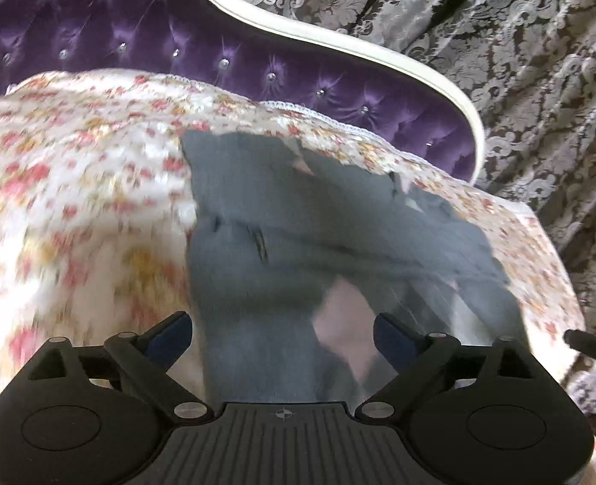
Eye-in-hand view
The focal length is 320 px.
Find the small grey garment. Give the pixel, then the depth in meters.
(x=287, y=232), 0.257 metres
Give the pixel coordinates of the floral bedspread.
(x=57, y=198)
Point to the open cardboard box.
The camera can't see the open cardboard box from here.
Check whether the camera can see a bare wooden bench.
no
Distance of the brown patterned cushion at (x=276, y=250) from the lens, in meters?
No brown patterned cushion in view, so I can't say.
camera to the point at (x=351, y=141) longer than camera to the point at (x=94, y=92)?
yes
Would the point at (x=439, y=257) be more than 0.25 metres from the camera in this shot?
yes
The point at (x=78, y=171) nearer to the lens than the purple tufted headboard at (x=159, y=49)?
yes
